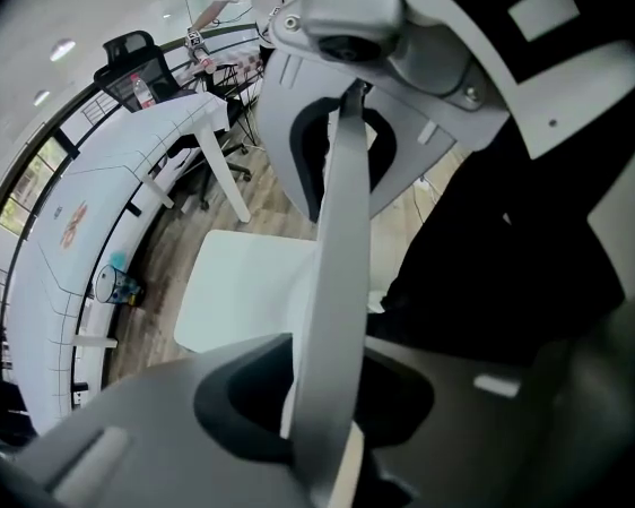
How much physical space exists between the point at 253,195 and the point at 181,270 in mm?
675

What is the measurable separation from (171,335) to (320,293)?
1.132 metres

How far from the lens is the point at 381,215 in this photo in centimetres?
106.6

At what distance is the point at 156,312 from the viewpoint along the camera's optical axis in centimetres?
75.1

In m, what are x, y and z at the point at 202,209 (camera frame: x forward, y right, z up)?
(1.019, -0.791, 0.305)

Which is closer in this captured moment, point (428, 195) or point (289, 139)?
point (289, 139)

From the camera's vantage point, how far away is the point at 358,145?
99 mm

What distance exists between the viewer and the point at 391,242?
1.010 meters

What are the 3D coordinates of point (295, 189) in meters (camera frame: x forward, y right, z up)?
(0.111, -0.015, 0.044)

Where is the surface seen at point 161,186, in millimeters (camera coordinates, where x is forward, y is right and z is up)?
(947, -1174, 511)

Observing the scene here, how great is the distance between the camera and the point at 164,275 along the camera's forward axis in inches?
32.95

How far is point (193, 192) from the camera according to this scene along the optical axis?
3.504 ft

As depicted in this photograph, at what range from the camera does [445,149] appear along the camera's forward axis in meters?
0.066

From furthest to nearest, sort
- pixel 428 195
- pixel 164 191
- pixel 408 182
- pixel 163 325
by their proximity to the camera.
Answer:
pixel 428 195 → pixel 164 191 → pixel 163 325 → pixel 408 182

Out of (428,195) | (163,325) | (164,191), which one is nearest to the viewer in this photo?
(163,325)

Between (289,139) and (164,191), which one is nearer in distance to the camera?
(289,139)

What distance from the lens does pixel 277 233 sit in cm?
98.1

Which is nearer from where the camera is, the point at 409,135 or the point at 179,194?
the point at 409,135

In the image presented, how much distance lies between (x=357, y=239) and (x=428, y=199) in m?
1.431

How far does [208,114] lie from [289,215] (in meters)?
0.688

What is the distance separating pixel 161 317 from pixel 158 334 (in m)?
0.102

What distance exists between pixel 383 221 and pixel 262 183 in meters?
0.857

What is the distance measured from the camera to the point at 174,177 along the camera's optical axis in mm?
991
